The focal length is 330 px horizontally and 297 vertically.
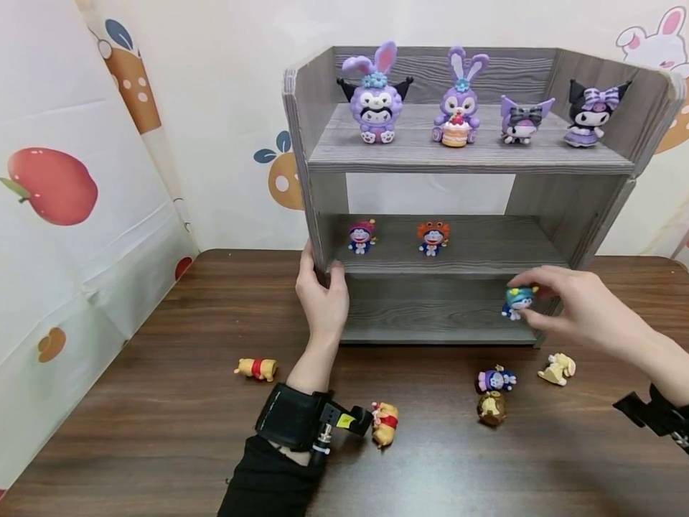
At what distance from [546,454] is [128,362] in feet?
1.910

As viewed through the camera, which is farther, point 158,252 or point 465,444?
point 158,252

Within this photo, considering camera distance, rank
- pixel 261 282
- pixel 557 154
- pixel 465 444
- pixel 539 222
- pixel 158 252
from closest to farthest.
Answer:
pixel 557 154, pixel 465 444, pixel 539 222, pixel 158 252, pixel 261 282

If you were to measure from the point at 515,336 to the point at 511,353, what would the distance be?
2.8cm

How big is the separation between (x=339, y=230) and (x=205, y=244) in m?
0.386

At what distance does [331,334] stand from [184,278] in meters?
0.434

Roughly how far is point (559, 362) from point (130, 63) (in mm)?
792

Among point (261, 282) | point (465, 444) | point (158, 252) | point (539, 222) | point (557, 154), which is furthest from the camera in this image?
point (261, 282)

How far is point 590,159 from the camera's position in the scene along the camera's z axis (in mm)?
289

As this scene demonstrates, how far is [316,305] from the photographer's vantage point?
1.197ft

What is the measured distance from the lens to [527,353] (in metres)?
0.474

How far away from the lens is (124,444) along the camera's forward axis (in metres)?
0.428

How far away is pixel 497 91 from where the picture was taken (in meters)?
0.464

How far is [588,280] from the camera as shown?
0.278 m

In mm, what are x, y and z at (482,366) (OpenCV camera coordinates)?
(203, 177, 467)

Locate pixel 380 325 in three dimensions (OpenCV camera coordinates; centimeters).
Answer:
(5.6, 11.6, 51.7)

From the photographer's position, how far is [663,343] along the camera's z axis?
0.780 ft

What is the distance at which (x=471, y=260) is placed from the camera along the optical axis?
1.321 feet

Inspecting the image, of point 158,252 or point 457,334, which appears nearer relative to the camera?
point 457,334

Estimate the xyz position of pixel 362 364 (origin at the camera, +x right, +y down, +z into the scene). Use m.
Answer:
(0.026, 0.172, 0.486)

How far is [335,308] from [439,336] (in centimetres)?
22.0

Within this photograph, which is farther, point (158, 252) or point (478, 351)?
point (158, 252)

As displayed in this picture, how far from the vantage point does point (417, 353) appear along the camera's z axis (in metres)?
0.498
